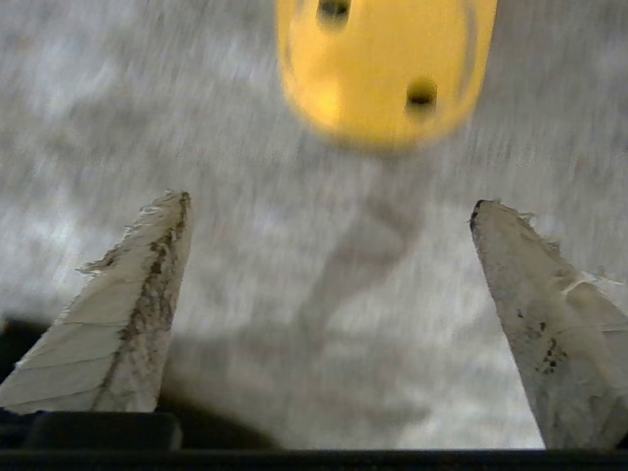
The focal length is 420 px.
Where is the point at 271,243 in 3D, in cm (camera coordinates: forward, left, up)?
(22.9, 2.4, -0.5)

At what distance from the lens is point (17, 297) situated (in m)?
0.316

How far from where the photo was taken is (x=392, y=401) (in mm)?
319

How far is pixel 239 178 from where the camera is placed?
20.3cm

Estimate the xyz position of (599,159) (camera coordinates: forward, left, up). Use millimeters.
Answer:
(167, -111, 30)

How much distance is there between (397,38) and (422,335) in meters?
0.197

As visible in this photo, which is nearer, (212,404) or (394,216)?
(394,216)

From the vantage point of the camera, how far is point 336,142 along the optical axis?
181 millimetres

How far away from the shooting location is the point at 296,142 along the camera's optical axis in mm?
184

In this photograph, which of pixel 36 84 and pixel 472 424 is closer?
pixel 36 84

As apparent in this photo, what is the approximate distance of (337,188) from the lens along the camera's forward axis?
0.645 feet

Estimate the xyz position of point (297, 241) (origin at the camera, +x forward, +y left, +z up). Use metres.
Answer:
(0.225, 0.009, -0.003)

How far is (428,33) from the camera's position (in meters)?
0.101

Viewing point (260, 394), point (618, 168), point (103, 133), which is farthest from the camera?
point (260, 394)

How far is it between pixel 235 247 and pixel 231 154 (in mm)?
62

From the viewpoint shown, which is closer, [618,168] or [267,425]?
[618,168]

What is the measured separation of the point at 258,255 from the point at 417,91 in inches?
5.81

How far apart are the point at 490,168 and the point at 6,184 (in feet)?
0.840

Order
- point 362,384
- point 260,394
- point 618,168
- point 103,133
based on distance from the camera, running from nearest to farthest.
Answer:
point 618,168, point 103,133, point 362,384, point 260,394

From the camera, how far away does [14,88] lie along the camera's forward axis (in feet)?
0.621

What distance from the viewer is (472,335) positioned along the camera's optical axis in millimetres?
251

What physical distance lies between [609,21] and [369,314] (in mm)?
176

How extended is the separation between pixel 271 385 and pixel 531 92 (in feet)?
0.902
